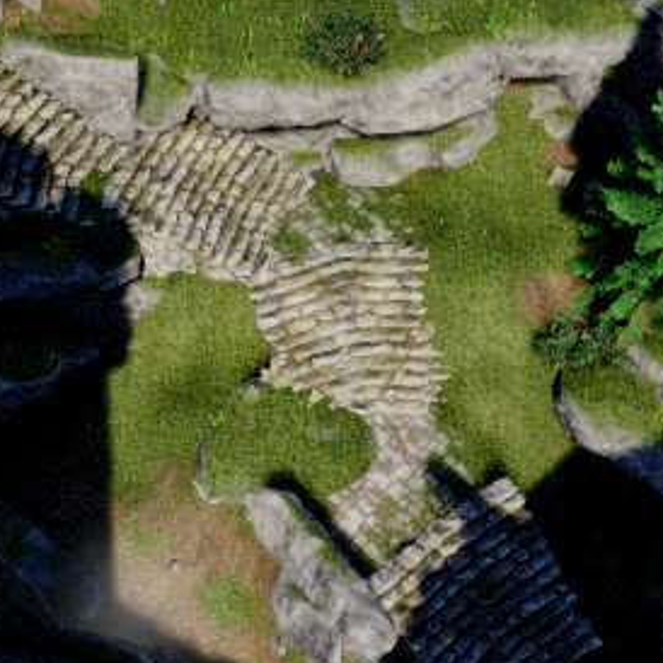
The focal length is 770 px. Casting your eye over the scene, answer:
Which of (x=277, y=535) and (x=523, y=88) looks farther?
(x=523, y=88)

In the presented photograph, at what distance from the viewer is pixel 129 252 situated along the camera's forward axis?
17.6 m

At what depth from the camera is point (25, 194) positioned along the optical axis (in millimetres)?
16536

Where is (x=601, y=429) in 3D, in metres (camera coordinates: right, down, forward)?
(5.97, 2.25, 17.04)

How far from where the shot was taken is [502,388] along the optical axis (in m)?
17.8

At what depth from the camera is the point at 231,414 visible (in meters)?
17.3

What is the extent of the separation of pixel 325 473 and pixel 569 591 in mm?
5868

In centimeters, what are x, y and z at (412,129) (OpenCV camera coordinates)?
(192, -470, 1903)

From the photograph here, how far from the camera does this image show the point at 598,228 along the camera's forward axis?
18.5m

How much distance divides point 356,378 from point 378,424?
1.19 meters

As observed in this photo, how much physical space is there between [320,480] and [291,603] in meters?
2.77

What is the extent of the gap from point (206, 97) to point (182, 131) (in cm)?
102

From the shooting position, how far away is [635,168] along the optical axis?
57.1ft

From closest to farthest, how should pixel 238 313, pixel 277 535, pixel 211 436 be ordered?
pixel 277 535, pixel 211 436, pixel 238 313

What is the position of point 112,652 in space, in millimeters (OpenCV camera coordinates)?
(-4427, 6516, 15046)

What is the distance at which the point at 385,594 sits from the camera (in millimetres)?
15013

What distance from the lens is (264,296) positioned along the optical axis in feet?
59.6

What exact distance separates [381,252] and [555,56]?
20.1 ft

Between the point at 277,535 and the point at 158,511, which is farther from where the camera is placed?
the point at 158,511

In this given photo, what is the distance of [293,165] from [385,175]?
7.77ft

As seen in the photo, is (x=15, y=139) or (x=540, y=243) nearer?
(x=15, y=139)

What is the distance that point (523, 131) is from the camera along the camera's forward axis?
19.9m

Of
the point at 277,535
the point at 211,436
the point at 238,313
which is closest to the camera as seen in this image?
the point at 277,535
